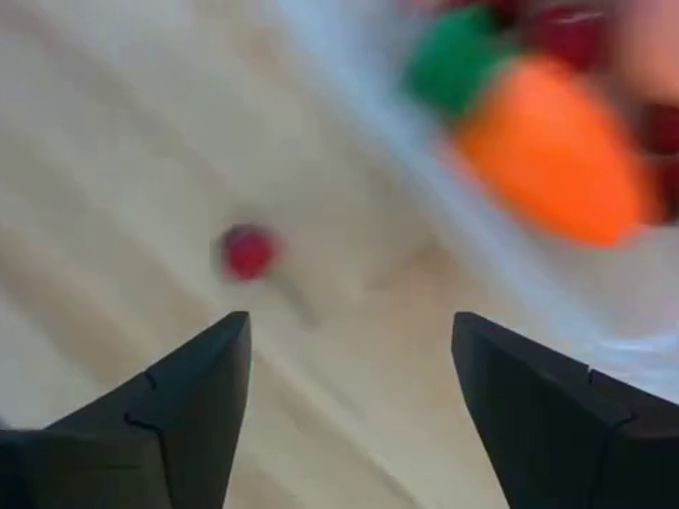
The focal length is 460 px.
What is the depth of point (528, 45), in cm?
15.4
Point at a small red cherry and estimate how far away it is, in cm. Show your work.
Pixel: (248, 253)
Opposite edges: (222, 253), (275, 253)
Size in the image = 275 - 222 = 53 px
Actual size ≈ 2.3 cm
Depth = focal length · actual size / size in the image = 460 · 2.3 / 53 = 20.0 cm
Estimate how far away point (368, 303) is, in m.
0.195
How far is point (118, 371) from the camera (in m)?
0.227
